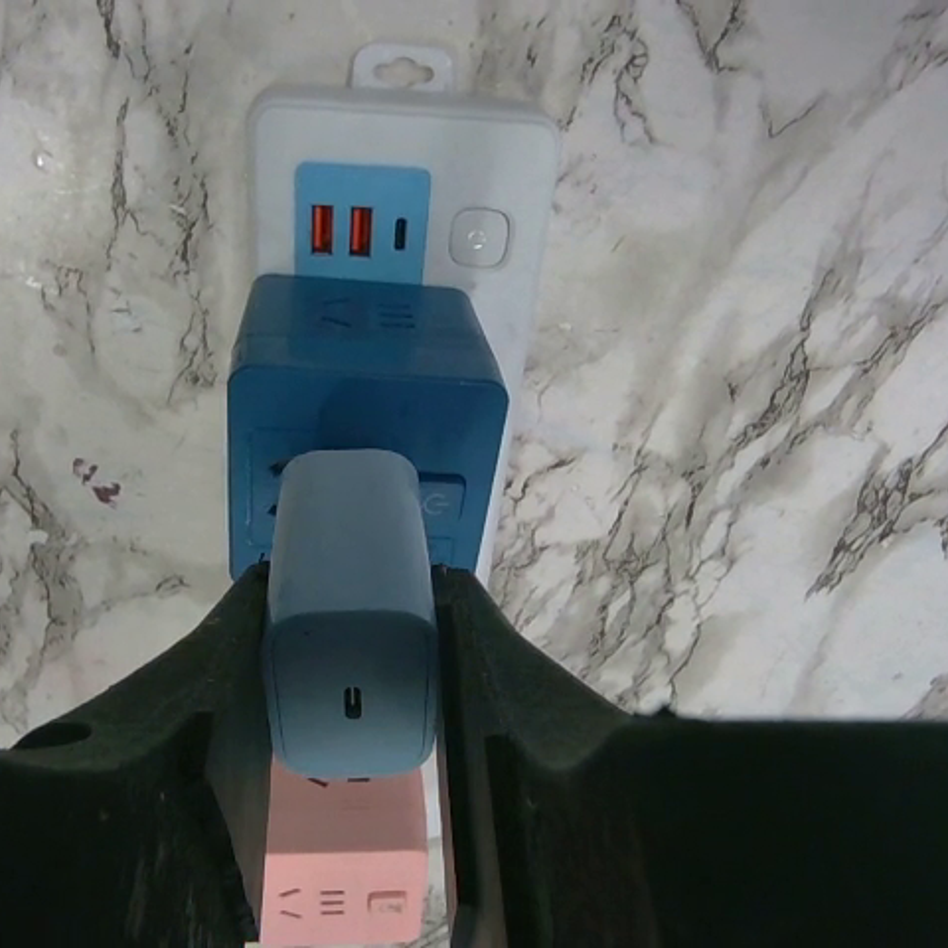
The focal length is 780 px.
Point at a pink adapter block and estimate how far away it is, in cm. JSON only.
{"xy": [342, 869], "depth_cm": 25.2}
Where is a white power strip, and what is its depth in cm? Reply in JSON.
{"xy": [397, 149], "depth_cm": 18.9}
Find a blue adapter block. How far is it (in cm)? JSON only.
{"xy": [368, 364], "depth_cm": 16.1}
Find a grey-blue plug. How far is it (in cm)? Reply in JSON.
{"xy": [342, 522], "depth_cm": 13.3}
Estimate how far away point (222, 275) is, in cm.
23.4
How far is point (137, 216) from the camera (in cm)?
22.2
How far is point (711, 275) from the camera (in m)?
0.246
